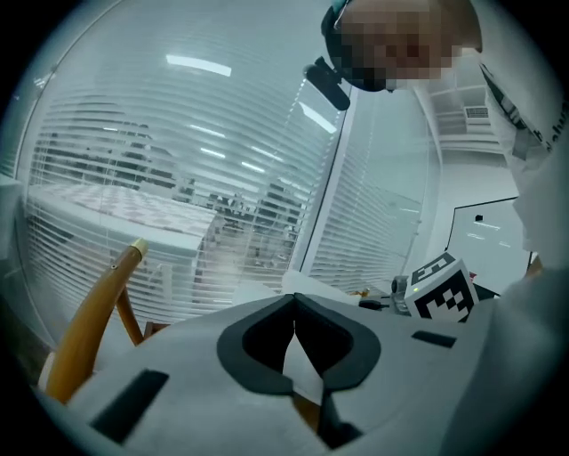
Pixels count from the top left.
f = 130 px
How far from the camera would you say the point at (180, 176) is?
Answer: 22.0 centimeters
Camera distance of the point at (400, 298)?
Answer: 12.6 centimeters
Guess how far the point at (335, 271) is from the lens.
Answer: 48.9 centimeters
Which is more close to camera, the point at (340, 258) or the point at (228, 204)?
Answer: The point at (228, 204)
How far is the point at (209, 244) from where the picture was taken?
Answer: 28.0 centimeters
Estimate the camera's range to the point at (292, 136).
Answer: 30.6 centimeters
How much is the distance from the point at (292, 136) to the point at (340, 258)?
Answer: 43.8 centimeters
